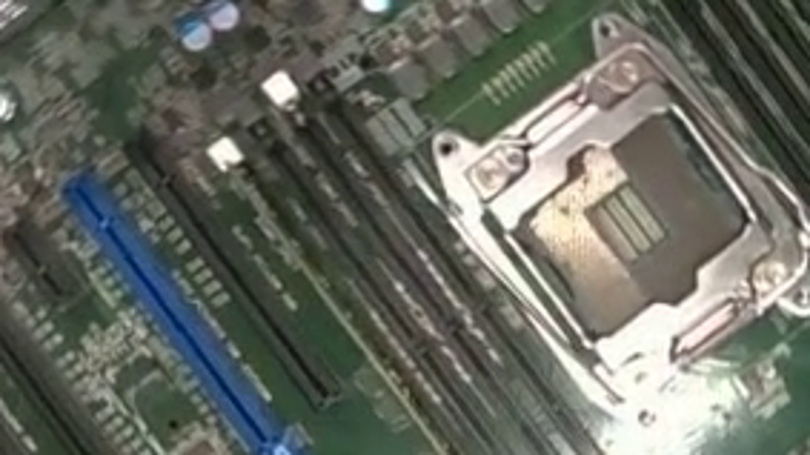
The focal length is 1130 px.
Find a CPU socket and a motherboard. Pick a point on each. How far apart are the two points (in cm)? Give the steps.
CPU socket: pixel (622, 210), depth ≈ 32.2 cm
Motherboard: pixel (496, 207), depth ≈ 31.5 cm
Gap across the image ≈ 3.7 cm
Depth gap = 32.2 − 31.5 = 0.7 cm
Distance = √(gap across the image² + depth gap²) = √(3.7² + 0.7²) = 3.8 cm
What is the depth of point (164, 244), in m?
0.319
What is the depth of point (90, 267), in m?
0.318
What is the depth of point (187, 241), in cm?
31.8
